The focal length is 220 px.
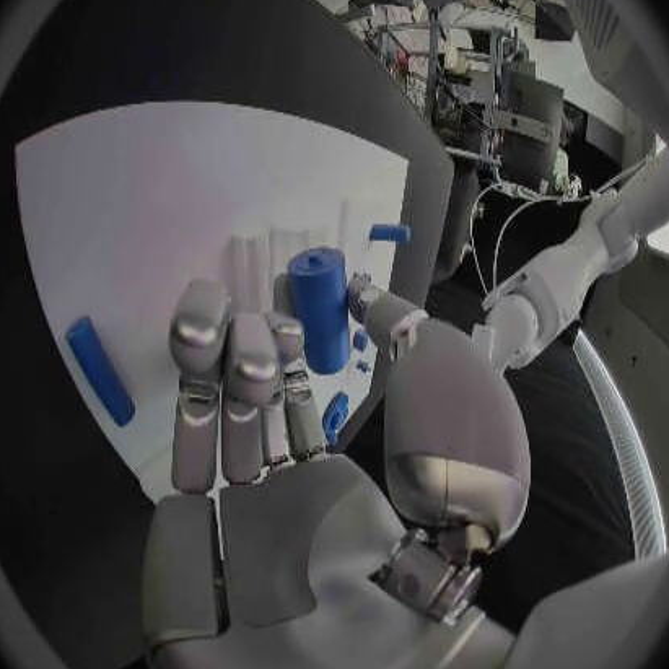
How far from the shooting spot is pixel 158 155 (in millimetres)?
72

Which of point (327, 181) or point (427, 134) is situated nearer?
point (327, 181)

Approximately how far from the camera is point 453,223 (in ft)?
4.111

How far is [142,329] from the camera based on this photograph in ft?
0.306

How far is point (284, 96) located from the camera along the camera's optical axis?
4.41 inches

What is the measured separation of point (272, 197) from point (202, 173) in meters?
0.051

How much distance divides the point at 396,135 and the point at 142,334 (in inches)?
12.43

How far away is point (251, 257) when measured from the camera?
0.139 m

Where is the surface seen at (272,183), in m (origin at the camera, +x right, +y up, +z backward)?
(-0.042, 0.082, -0.131)

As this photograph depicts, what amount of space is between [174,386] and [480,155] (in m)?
1.385

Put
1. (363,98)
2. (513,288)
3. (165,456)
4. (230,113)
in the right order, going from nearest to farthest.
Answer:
(230,113) < (165,456) < (363,98) < (513,288)

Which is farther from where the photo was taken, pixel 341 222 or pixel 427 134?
pixel 427 134

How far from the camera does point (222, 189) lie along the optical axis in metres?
0.106

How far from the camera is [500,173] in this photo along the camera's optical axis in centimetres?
90.0

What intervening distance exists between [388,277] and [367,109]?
21.7cm

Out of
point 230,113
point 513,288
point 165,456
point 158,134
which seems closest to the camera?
point 158,134

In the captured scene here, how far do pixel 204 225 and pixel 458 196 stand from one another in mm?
1514

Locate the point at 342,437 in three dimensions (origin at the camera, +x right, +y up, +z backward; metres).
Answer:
(0.019, -0.187, -0.478)

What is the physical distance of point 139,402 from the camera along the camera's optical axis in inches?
3.95

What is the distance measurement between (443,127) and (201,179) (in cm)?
140.8

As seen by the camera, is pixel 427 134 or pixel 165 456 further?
pixel 427 134

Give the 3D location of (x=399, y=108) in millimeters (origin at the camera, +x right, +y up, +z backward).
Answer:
(86, 235, -219)

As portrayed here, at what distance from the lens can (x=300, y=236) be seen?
0.167 m
